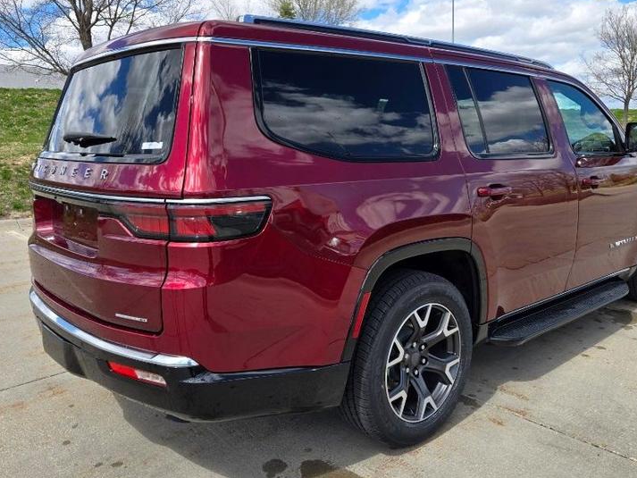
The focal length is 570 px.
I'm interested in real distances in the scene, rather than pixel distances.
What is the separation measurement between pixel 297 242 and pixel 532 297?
1.89 m

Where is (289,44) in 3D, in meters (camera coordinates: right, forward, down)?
(-0.12, 2.40, -0.82)

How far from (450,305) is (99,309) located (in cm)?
163

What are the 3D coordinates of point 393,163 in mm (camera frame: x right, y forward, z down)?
(346, 2607, -345)

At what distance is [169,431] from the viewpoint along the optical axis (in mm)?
3017

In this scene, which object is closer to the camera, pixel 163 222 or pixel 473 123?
pixel 163 222

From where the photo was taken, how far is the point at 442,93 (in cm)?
295

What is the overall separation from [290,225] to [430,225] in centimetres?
79

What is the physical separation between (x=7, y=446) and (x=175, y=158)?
183 centimetres

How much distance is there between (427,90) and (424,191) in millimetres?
585

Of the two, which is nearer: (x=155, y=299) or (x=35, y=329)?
(x=155, y=299)

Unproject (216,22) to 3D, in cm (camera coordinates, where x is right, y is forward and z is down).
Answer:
(-40, 224, -85)

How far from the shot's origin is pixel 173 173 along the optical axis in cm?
210

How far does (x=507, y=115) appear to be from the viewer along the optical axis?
3329 mm

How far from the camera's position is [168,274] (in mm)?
2122

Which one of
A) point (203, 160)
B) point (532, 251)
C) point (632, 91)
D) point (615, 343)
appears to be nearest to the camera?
point (203, 160)

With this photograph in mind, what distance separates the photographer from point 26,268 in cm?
617

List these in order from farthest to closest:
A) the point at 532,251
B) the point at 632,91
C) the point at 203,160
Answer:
the point at 632,91 > the point at 532,251 > the point at 203,160

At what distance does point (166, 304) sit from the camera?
212cm

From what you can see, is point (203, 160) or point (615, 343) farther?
point (615, 343)

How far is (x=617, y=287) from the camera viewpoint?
13.6ft

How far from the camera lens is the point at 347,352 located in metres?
2.47

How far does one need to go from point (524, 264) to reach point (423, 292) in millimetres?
912
